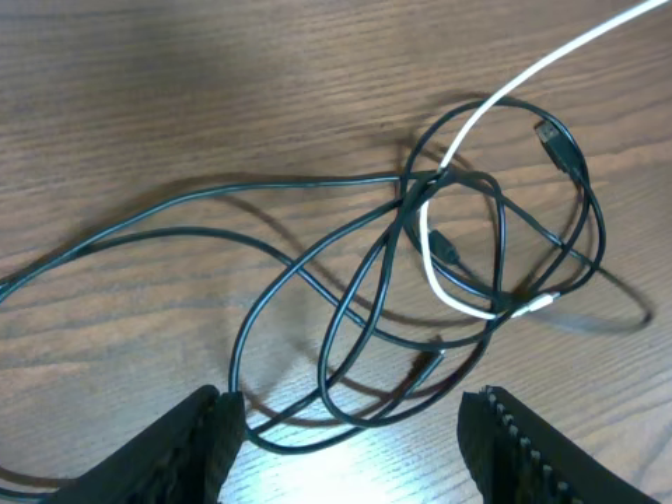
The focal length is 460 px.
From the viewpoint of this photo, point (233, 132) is 283 mm away.
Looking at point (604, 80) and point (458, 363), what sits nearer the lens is point (458, 363).
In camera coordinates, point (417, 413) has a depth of 293 mm.
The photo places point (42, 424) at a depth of 245 mm.
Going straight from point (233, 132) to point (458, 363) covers 209 mm.
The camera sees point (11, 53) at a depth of 259 mm.
